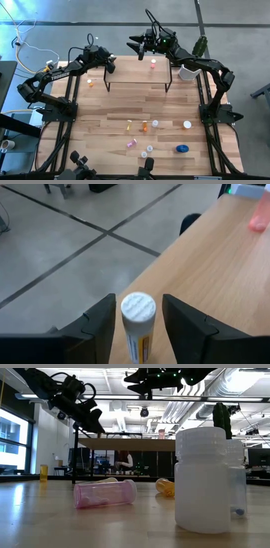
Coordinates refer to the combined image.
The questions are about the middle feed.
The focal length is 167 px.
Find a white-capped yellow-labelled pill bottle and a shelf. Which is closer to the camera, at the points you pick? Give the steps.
White-capped yellow-labelled pill bottle: at (137, 325), depth: about 8.3 cm
Shelf: at (218, 271), depth: about 19.3 cm
Comparison: 8.3 < 19.3
Closer: white-capped yellow-labelled pill bottle
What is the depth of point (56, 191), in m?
3.221
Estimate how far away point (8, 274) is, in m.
1.716
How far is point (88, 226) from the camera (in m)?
2.240
